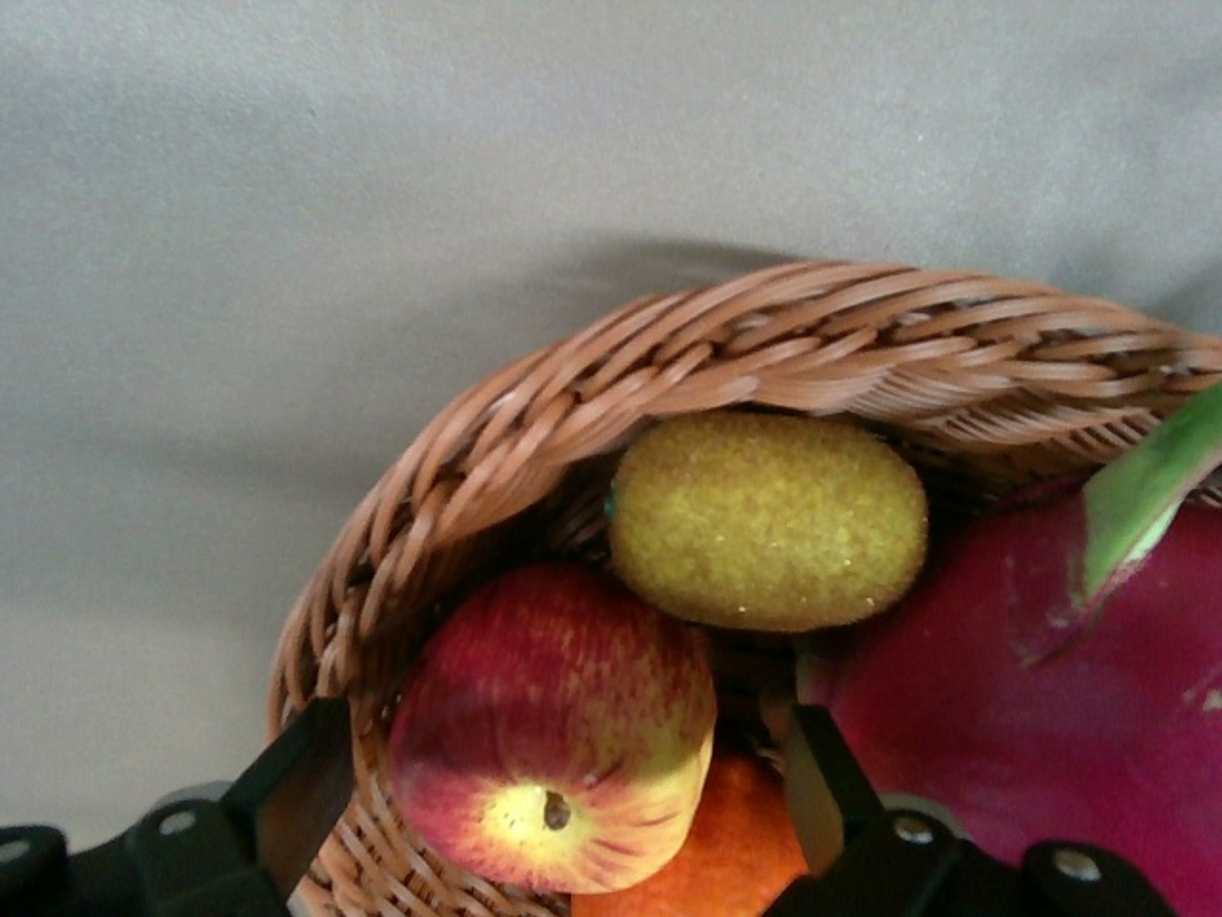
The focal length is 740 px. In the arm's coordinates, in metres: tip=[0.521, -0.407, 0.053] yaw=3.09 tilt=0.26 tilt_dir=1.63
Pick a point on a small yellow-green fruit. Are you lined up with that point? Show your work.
Small yellow-green fruit: at (753, 520)
Where the gripper would land: (570, 746)
Error right in the picture: about 0.036 m
Error up in the picture: about 0.057 m
Picture right, in the arm's axes = (cos(yaw), sin(yaw)) = (cos(3.09), sin(3.09)) = (-0.999, 0.052)
Picture up, in the arm's axes = (-sin(yaw), cos(yaw)) = (-0.052, -0.999)
Move = error right * picture right + error up * picture up = 0.036 * (-0.999, 0.052) + 0.057 * (-0.052, -0.999) = (-0.039, -0.055) m
New position = tip + move = (0.521, -0.407) + (-0.039, -0.055) = (0.482, -0.462) m
Distance to move = sqrt((-0.039)^2 + (-0.055)^2) = 0.067 m
Lined up (within 0.02 m)? 0.067 >= 0.02, so no
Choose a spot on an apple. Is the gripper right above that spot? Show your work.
Apple: at (558, 711)
Where the gripper would land: (570, 746)
Error right in the picture: about -0.001 m
Error up in the picture: about 0.021 m
Picture right, in the arm's axes = (cos(yaw), sin(yaw)) = (cos(3.09), sin(3.09)) = (-0.999, 0.052)
Picture up, in the arm's axes = (-sin(yaw), cos(yaw)) = (-0.052, -0.999)
Move = error right * picture right + error up * picture up = -0.001 * (-0.999, 0.052) + 0.021 * (-0.052, -0.999) = (0.000, -0.021) m
New position = tip + move = (0.521, -0.407) + (0.000, -0.021) = (0.521, -0.428) m
Distance to move = sqrt(0.000^2 + (-0.021)^2) = 0.021 m
Lined up (within 0.02 m)? 0.021 >= 0.02, so no
